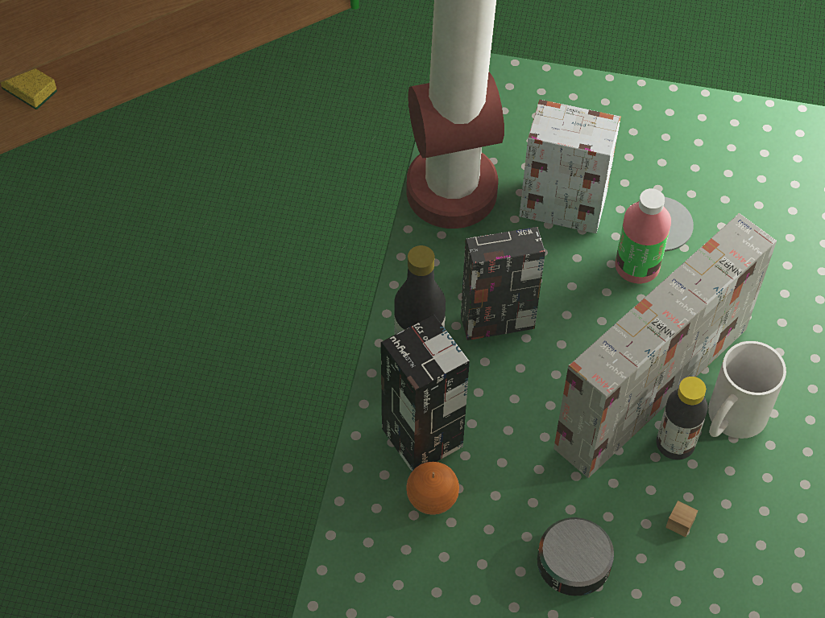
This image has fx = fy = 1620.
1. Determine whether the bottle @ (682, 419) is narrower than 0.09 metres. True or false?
true
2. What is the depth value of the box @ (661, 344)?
1.79 metres
